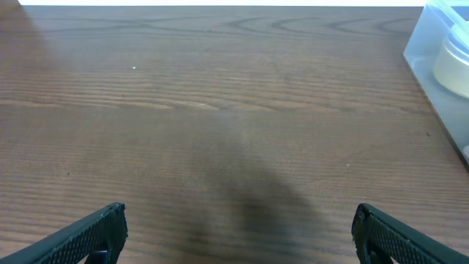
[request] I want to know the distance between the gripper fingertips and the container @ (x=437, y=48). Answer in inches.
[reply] 15.5
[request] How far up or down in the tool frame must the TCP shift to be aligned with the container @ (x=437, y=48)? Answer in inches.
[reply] up: 1.3
